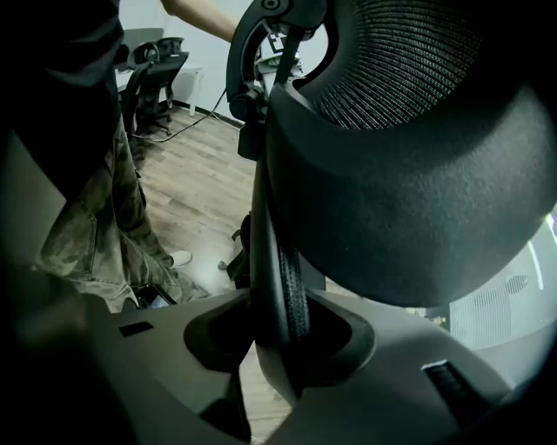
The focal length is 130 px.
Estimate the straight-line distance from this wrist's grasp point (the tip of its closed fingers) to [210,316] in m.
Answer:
0.060

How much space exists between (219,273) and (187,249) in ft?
0.987

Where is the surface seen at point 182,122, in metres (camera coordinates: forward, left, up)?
(1.318, 1.383, 1.419)

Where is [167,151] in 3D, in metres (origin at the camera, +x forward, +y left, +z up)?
(1.067, 1.234, 0.777)

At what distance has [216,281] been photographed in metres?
0.867

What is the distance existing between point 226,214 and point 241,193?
0.286 metres

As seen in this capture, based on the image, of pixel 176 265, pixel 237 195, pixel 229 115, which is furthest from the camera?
pixel 229 115

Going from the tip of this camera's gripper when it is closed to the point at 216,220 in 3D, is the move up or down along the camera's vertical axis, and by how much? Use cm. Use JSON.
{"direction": "up", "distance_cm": 7.3}

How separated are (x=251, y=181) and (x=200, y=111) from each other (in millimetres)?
1607

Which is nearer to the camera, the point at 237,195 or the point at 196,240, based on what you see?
the point at 196,240

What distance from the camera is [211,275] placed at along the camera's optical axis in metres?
0.867

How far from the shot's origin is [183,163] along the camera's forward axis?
1104 millimetres

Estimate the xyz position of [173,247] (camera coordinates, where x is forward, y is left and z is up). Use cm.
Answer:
(80.9, 79.2, -18.2)

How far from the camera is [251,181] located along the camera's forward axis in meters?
1.403

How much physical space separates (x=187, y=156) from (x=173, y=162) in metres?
0.169

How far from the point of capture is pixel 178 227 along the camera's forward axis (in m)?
0.881

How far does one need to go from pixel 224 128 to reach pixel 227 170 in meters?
0.895

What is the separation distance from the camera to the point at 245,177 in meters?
1.385

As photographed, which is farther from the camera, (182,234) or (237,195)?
(237,195)

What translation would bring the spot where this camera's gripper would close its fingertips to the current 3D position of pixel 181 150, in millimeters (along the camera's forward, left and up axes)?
(1043, 1095, 854)

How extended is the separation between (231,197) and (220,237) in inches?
16.16

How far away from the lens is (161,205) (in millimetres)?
866

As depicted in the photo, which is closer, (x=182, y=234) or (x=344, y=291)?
(x=182, y=234)

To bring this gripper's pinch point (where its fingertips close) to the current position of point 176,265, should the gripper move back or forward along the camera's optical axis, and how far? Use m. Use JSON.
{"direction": "forward", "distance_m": 0.630}

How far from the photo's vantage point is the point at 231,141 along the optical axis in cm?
154.2

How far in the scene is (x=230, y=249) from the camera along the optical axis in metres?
1.009

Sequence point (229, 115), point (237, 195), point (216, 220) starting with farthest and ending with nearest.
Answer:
point (229, 115) → point (237, 195) → point (216, 220)
